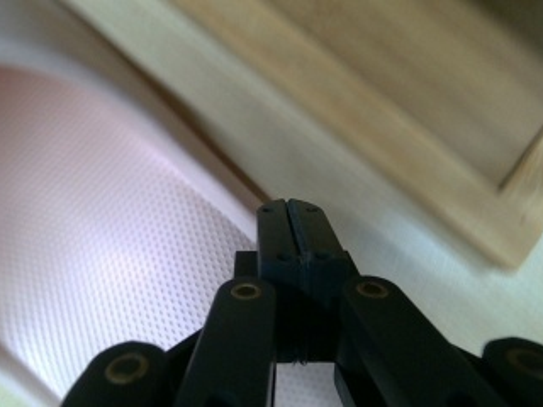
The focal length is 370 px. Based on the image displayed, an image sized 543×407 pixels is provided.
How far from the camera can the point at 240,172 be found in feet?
0.46

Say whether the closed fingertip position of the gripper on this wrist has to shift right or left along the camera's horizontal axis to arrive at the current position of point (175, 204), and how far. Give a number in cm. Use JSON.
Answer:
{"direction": "left", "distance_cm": 4.0}

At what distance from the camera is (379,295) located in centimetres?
7.1

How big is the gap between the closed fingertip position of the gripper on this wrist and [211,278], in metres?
0.03

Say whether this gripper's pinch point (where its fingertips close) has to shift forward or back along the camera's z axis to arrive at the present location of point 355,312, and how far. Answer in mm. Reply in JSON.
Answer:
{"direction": "back", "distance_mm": 46}

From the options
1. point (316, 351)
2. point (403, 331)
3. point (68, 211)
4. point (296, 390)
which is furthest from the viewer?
point (68, 211)

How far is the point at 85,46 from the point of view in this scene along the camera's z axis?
5.51 inches

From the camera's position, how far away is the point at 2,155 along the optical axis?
0.13 metres

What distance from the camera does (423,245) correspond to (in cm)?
14.4

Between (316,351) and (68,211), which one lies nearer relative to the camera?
(316,351)

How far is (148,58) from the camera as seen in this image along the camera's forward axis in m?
0.14

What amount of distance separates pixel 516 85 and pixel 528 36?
0.02m

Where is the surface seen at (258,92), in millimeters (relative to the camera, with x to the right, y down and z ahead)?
(-5, -43, 143)

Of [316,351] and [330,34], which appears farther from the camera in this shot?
[330,34]

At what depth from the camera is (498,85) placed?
0.488 ft

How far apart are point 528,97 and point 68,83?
0.18 meters

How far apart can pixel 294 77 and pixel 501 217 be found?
92 mm

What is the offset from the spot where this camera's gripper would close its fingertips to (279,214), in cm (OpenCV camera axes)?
(-0.2, -0.3, -0.7)

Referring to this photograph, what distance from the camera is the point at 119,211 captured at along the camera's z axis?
0.14m

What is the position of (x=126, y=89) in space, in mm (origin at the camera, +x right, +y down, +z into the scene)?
(-56, -44, 140)

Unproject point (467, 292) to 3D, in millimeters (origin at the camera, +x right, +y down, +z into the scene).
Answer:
(75, 34, 144)

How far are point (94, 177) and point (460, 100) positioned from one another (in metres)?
0.14

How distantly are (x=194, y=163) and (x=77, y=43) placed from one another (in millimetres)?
66

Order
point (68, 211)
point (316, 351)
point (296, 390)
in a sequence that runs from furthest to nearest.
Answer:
point (68, 211), point (296, 390), point (316, 351)

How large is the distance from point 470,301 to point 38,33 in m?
0.20

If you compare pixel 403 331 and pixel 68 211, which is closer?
pixel 403 331

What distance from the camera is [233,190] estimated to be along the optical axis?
0.14 meters
